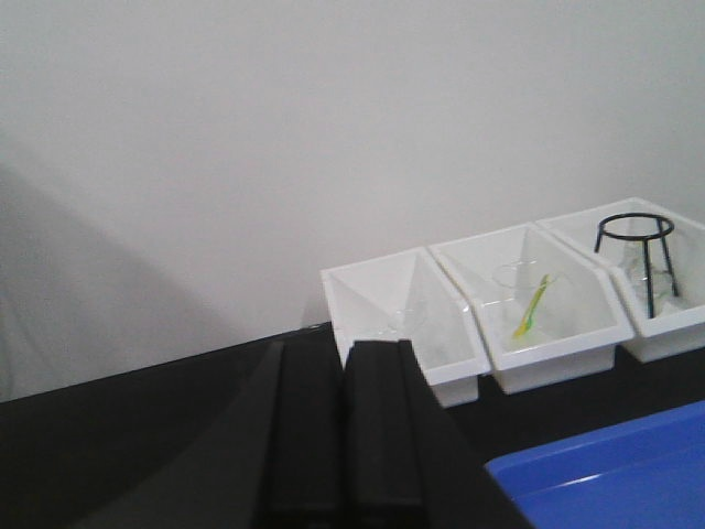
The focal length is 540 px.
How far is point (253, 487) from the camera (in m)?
0.068
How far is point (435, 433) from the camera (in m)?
0.085
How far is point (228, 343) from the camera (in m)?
0.854
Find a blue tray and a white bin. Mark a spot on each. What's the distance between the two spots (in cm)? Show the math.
Blue tray: at (632, 474), depth: about 48.7 cm
White bin: at (581, 320), depth: about 63.8 cm
Difference across the image: about 11.8 cm
Depth difference = 63.8 - 48.7 = 15.1 cm
Straight-line distance = sqrt(difference across the image^2 + depth difference^2) = sqrt(11.8^2 + 15.1^2) = 19.2 cm
